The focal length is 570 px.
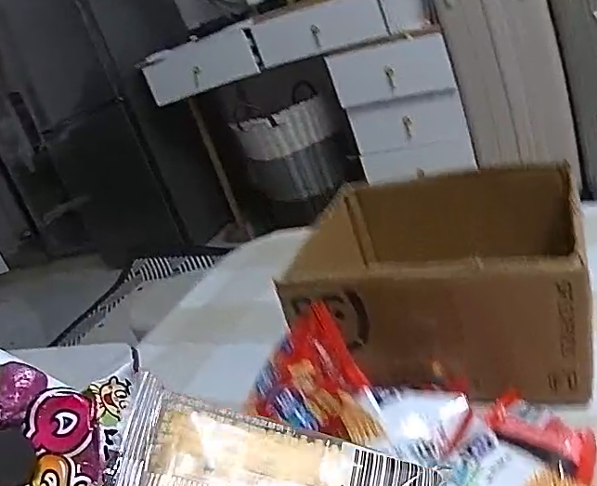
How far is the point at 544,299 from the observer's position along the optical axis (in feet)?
1.045

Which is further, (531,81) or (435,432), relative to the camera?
(531,81)

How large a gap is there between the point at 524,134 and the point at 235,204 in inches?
46.76

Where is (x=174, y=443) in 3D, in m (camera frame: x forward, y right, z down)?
(0.110, -0.026, 0.041)

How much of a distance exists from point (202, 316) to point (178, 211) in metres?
1.733

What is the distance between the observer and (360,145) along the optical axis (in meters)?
1.907

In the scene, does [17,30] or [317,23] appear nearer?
[317,23]

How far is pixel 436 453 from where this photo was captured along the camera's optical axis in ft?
0.881

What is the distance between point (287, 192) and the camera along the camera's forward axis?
6.836ft

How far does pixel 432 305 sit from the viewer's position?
355 millimetres

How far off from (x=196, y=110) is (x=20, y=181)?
1.177 metres

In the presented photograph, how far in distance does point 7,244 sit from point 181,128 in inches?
58.94

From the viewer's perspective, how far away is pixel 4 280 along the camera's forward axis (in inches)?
123.47

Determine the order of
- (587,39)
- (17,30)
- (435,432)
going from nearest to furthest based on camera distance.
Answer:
(435,432) < (587,39) < (17,30)

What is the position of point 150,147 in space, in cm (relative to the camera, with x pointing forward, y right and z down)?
(219.7, -57.3, -39.4)

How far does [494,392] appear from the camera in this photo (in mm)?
365

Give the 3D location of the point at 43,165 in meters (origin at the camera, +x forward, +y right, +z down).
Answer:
(2.579, -1.223, -0.421)

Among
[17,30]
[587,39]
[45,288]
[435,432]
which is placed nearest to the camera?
[435,432]

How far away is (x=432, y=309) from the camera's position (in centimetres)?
35.7

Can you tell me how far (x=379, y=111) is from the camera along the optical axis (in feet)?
5.988

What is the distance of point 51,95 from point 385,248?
216.9 centimetres

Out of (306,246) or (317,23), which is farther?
(317,23)

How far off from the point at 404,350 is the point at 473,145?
59.14 inches
